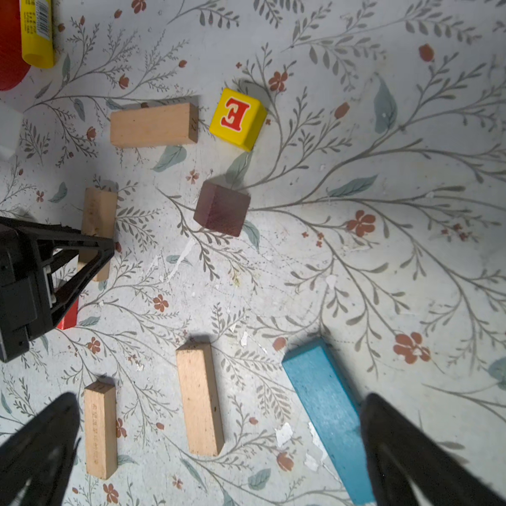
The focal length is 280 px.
Trimming the picture strip by strip from its top, does the blue plank at x=317, y=380 survive longer than the yellow cube at x=239, y=117? yes
Suppose the blue plank at x=317, y=380 stays put and the yellow cube at x=239, y=117 is blown away from it. Would the yellow cube at x=239, y=117 drift to the right in the photo? no
Gripper's leading side when heading for the blue plank at x=317, y=380, camera view: left or right? right
